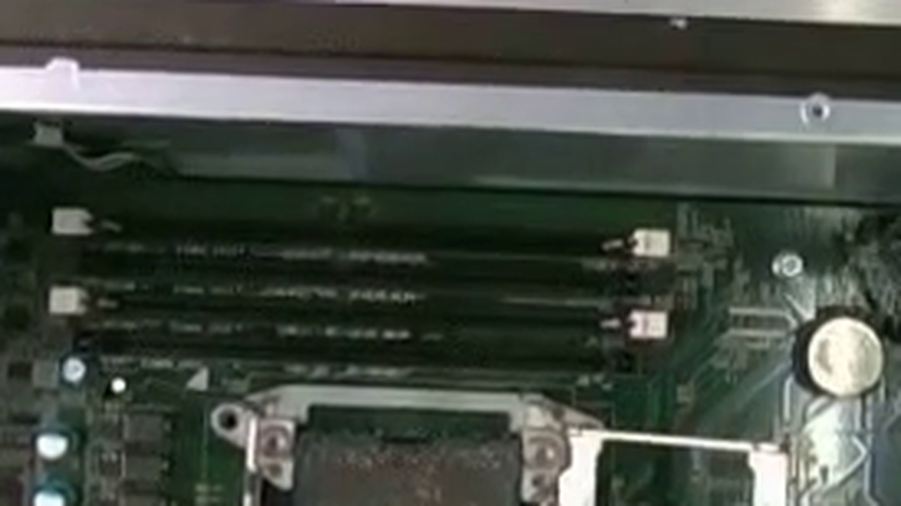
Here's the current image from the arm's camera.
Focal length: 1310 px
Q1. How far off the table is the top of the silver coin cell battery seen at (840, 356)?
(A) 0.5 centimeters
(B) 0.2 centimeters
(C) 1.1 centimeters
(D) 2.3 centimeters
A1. D

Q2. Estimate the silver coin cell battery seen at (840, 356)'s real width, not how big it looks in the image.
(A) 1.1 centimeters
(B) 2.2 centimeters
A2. B

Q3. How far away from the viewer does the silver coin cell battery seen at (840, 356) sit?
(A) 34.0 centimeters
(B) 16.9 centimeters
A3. A

